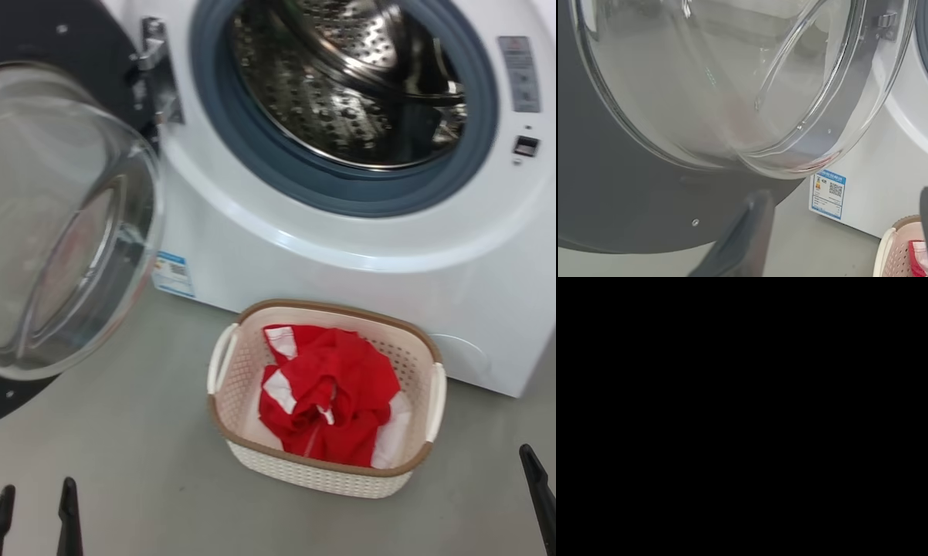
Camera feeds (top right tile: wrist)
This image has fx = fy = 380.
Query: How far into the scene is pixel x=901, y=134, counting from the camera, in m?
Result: 0.630
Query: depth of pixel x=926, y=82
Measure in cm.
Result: 57.8
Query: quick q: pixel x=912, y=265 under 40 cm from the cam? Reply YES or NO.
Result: NO.
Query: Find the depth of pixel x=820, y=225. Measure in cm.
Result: 79.1
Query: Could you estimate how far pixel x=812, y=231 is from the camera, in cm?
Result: 77.6
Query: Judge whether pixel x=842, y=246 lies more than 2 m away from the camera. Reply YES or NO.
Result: NO.
